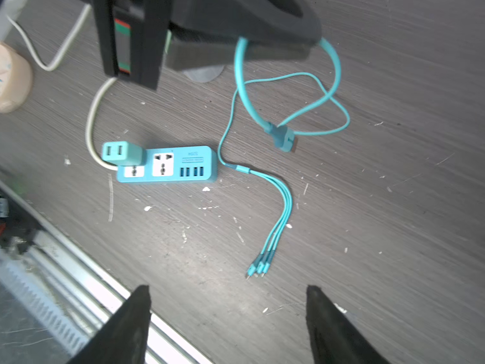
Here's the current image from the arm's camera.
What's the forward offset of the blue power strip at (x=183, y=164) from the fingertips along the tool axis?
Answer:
About 237 mm
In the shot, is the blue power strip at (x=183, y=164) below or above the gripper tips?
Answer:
Above
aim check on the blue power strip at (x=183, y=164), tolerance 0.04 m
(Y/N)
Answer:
N
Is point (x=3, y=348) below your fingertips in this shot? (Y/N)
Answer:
Y
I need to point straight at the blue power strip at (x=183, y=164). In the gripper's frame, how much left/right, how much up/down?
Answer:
Left 85 mm, then down 49 mm
